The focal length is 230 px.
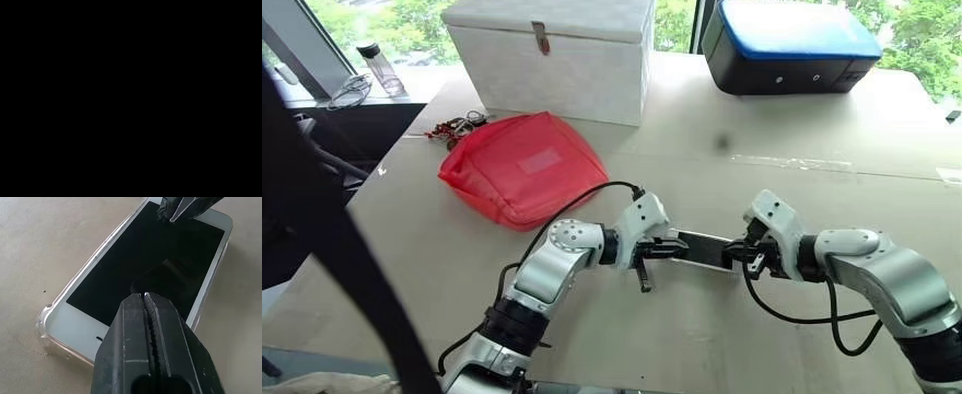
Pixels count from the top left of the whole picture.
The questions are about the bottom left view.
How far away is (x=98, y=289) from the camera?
0.379ft

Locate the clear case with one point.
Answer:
(47, 325)

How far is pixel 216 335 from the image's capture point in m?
0.116

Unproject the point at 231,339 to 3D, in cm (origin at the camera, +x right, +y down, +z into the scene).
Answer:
(4.9, 2.1, 11.7)

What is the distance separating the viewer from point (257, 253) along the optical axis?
0.508 feet

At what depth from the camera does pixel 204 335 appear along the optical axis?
0.115 m

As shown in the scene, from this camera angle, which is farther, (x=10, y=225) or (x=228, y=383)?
(x=10, y=225)

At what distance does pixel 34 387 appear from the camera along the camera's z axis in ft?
0.292

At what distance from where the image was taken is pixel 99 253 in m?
0.127

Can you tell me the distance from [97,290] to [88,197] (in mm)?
77

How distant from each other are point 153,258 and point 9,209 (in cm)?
9.4

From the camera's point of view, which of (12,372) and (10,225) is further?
(10,225)

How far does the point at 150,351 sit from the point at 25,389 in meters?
0.056

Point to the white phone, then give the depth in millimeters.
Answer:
(127, 270), 123 millimeters

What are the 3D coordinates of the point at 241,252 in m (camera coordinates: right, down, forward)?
(0.072, -0.028, 0.152)

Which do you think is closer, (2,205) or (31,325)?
(31,325)

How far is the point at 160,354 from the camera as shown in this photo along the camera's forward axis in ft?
0.200

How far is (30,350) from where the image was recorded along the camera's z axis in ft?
0.315

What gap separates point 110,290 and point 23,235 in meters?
0.062
